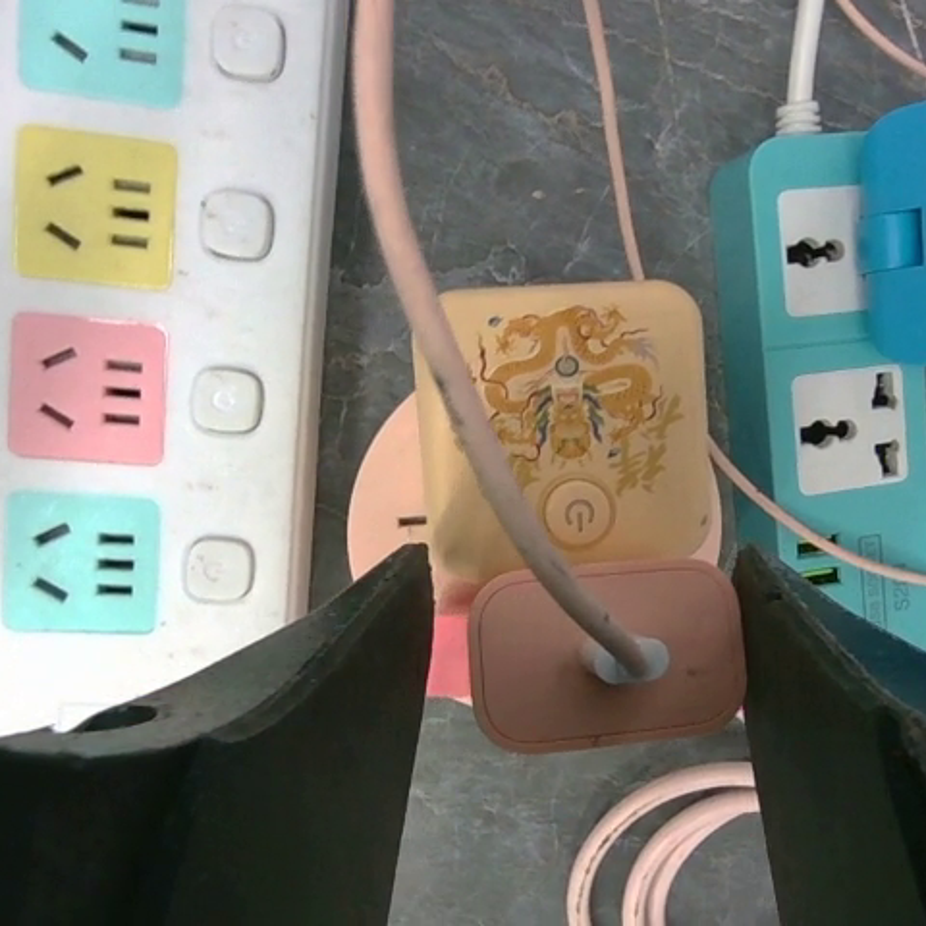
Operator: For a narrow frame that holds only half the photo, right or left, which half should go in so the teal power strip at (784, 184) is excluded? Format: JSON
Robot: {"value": "left"}
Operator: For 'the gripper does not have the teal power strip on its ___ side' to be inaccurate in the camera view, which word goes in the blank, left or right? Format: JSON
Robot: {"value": "right"}
